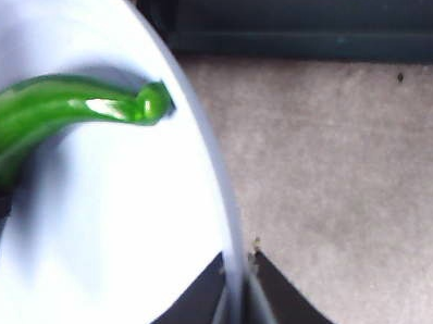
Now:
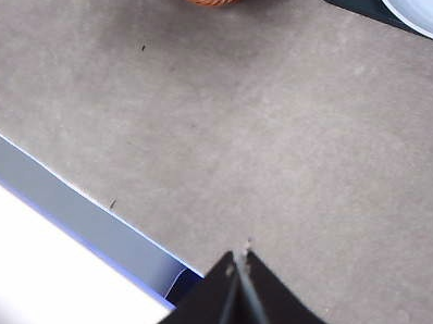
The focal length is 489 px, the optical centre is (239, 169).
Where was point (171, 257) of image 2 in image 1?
out of view
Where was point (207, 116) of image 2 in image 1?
hidden
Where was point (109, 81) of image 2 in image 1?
out of view
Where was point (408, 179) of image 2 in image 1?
[364, 302]
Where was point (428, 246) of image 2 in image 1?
out of view
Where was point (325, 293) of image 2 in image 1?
out of view
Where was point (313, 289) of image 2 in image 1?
out of view
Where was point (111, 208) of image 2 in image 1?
out of view
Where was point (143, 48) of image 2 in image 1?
out of view
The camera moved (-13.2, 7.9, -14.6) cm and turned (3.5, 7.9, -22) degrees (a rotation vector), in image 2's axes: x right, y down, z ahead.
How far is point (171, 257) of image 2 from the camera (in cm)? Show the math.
Same point in image 1: out of view, so can't triangulate
Estimated depth ≈ 43.6 cm
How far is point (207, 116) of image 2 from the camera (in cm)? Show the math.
Same point in image 1: hidden, so can't triangulate
Estimated depth ≈ 44.8 cm
